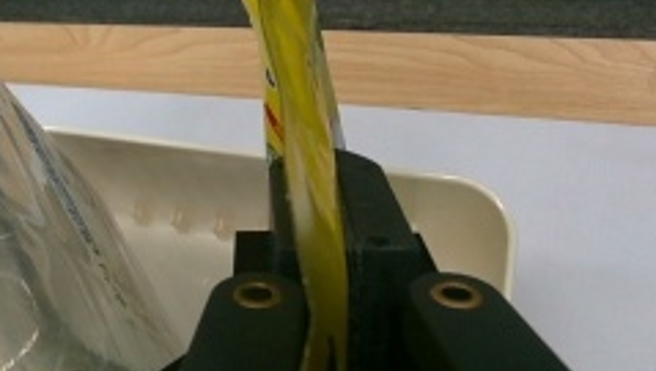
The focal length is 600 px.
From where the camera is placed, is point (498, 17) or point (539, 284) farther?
point (498, 17)

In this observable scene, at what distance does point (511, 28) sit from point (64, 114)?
3.070ft

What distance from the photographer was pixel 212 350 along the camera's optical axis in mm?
62

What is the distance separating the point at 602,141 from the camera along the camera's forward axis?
339mm

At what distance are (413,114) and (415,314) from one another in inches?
11.71

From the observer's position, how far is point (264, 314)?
6.9cm

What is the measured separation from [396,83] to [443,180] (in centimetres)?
17.1

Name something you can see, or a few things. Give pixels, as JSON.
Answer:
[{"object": "yellow spouted pouch", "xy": [292, 125]}]

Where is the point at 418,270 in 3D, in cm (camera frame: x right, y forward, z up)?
(1.2, 8.1, -1.1)

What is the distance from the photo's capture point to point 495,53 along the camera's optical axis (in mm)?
396

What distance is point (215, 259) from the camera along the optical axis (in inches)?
12.97

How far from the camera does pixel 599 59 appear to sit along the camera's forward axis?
1.262 ft

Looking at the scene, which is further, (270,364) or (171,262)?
(171,262)

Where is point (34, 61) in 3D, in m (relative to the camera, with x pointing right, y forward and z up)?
(-0.227, 0.436, 0.095)

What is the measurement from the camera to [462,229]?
249 millimetres

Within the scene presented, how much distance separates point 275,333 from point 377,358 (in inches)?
0.77

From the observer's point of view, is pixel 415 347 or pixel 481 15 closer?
pixel 415 347

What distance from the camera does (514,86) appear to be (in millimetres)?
383
